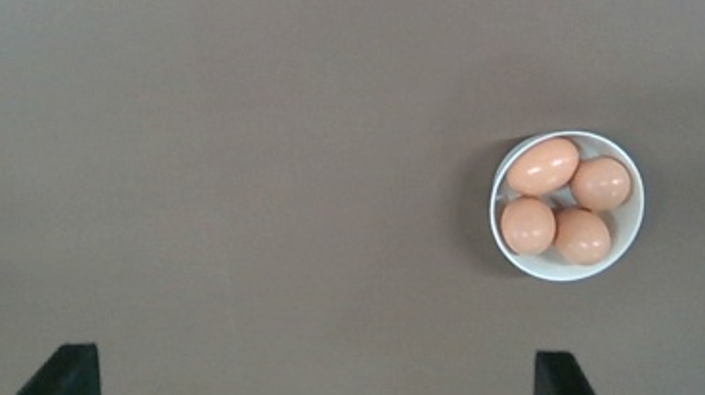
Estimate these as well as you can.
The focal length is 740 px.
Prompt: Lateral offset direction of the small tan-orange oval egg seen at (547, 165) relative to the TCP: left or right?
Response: right

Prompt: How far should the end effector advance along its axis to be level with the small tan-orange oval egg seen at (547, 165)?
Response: 39.1cm

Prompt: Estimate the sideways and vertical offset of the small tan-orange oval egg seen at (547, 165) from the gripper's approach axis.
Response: 14.7cm right; 3.8cm down

